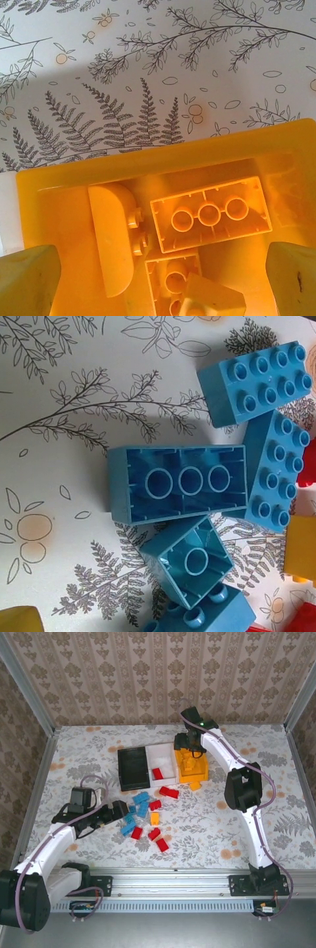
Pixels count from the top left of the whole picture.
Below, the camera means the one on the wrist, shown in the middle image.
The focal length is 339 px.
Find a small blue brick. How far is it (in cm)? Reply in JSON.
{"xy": [192, 560], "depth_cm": 16.0}
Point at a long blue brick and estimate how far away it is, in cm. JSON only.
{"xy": [179, 482], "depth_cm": 14.8}
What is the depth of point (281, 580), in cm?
22.2
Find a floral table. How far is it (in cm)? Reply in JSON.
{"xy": [18, 460], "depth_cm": 13.1}
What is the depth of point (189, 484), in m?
0.156
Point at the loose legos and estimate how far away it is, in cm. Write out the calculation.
Position in the image: (183, 512)
Opposite edges: (109, 486), (245, 480)
Size in the image = √((245 − 109)² + (486 − 480)²) = 136 px
Physical size ≈ 6.6 cm
Depth = focal length × physical size ÷ size in the image = 339 × 6.6 ÷ 136 = 16.5 cm
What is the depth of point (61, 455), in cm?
14.0
